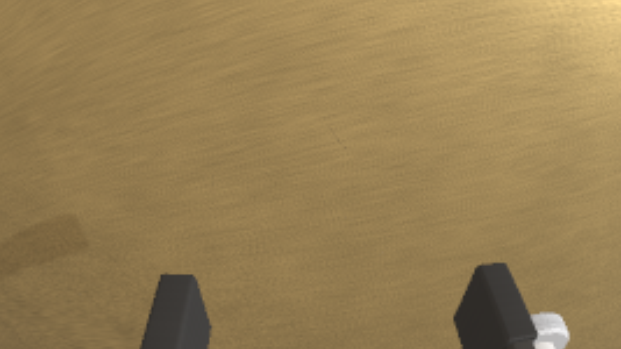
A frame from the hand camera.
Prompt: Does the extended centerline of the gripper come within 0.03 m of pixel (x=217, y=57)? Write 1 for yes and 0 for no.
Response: 0

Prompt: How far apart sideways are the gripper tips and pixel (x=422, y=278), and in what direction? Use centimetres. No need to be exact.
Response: 8 cm to the right

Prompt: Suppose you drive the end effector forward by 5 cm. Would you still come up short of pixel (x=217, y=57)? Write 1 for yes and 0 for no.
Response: 1

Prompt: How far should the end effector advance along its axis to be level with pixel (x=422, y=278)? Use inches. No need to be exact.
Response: approximately 4 in

